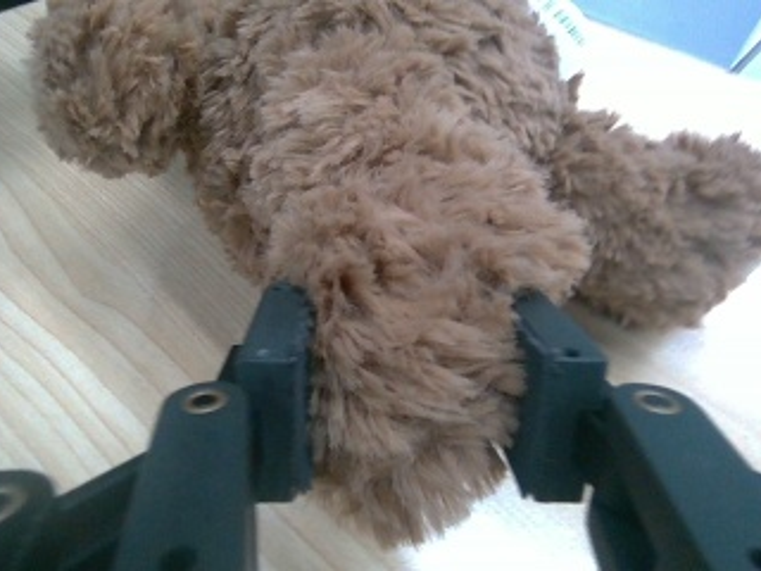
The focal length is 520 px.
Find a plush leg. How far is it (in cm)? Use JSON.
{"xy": [674, 196], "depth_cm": 15.8}
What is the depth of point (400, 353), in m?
0.080
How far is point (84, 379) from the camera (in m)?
0.185
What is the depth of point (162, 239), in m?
0.227
